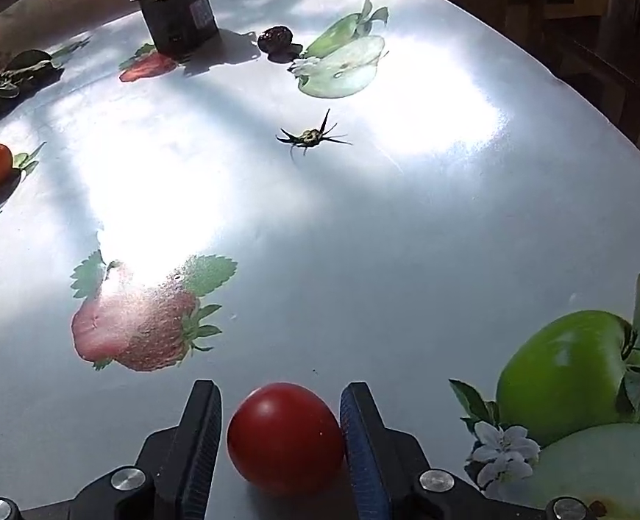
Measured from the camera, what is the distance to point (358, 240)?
0.17 meters

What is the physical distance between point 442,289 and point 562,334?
1.75 inches

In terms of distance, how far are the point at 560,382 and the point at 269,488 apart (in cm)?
8.8

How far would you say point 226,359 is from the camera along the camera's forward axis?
5.90 inches

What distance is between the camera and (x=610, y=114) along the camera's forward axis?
0.92 meters

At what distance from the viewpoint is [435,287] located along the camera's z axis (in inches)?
6.00

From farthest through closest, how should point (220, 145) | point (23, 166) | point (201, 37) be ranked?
point (201, 37)
point (23, 166)
point (220, 145)

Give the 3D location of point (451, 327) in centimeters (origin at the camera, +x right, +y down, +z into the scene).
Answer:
(4.3, 2.2, 14.2)

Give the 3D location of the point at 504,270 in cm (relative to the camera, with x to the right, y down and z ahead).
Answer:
(6.3, 0.3, 14.6)

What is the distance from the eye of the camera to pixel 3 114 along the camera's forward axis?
352 mm

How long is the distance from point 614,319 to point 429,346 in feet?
0.20

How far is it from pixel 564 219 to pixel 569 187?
0.48 inches

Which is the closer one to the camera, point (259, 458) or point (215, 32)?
point (259, 458)

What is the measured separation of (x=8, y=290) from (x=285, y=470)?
178mm

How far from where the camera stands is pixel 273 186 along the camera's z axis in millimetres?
203

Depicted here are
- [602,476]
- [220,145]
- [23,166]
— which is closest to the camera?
[602,476]

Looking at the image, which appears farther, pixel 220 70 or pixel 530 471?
pixel 220 70

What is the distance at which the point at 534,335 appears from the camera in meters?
0.13

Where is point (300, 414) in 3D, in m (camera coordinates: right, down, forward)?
(-0.004, 0.038, 0.107)

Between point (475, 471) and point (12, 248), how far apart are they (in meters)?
0.25

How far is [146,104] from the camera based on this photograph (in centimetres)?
28.4

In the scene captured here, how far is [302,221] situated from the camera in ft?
0.61

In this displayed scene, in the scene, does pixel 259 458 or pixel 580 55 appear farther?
pixel 580 55
